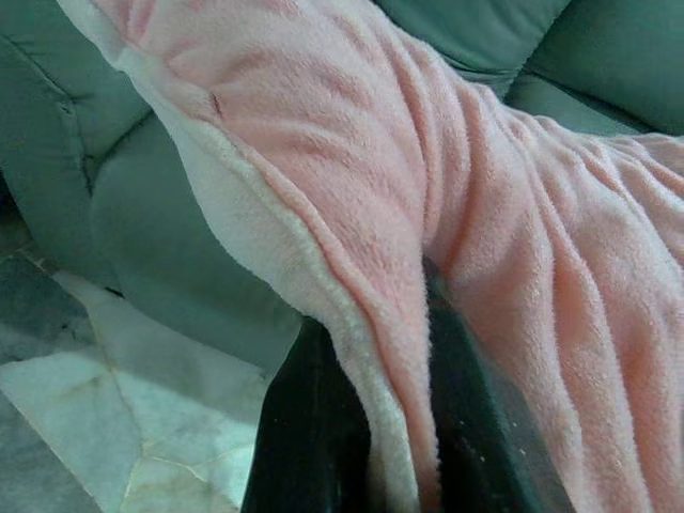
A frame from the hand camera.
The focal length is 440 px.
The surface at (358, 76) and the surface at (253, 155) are 34 mm apart.
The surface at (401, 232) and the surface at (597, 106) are 1065 mm apart.
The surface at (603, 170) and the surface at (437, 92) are 72 mm apart.
